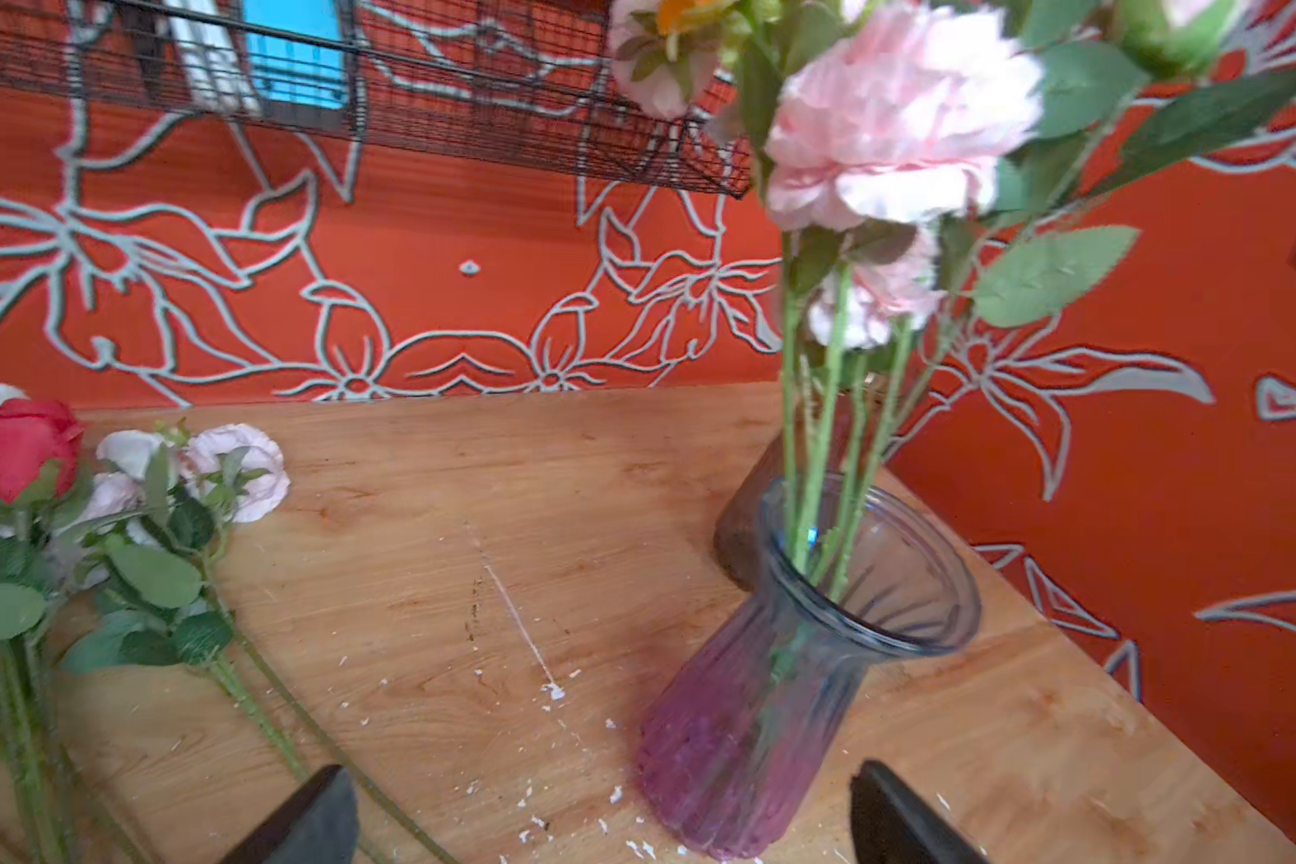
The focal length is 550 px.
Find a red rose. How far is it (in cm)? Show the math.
Location: (28, 434)
Opposite edges: (6, 400), (19, 494)
Span in the image = sqrt((19 - 6)**2 + (494 - 400)**2) = 95 px
Physical span ~ 5.0 cm
Distance = focal length * physical span / span in the image = 550 * 5.0 / 95 = 28.9 cm
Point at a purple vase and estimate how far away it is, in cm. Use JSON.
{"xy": [746, 714], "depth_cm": 28.4}
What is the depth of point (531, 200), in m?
0.58
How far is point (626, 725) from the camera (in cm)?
39.9
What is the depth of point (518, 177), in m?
0.56
